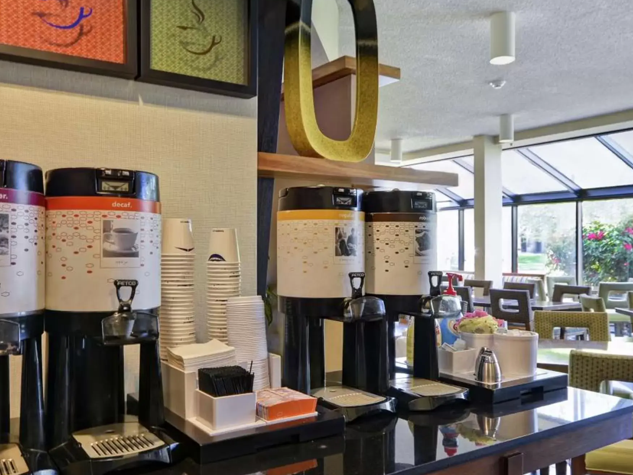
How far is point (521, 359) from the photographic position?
1.42 metres

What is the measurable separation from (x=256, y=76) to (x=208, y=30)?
0.51 feet

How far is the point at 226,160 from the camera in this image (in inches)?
54.3

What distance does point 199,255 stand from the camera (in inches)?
53.0

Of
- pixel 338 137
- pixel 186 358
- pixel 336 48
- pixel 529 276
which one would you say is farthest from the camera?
pixel 529 276

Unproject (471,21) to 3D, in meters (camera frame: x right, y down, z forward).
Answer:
(0.97, -1.34, 3.69)

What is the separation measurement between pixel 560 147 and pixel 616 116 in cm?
116

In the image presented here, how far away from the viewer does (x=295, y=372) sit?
1228 mm

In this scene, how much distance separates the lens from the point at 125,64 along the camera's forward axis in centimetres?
120

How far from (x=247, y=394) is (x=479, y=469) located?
430 millimetres

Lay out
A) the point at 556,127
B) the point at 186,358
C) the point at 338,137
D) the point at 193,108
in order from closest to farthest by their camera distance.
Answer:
the point at 186,358 → the point at 193,108 → the point at 338,137 → the point at 556,127

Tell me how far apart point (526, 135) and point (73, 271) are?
6.96 meters

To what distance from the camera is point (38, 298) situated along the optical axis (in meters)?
0.88

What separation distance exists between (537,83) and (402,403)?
4568 millimetres

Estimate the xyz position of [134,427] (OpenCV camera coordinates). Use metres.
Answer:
(-0.31, 0.32, 0.96)

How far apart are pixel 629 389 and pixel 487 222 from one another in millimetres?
3868

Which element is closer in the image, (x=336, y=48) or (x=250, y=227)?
(x=250, y=227)

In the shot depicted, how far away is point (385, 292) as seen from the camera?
1.30 metres

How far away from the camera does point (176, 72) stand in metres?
1.27

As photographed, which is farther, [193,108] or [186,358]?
[193,108]

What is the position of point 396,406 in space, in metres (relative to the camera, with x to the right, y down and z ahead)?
(0.17, 0.36, 1.22)

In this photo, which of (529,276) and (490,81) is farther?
(529,276)

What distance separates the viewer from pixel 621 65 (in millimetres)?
4603
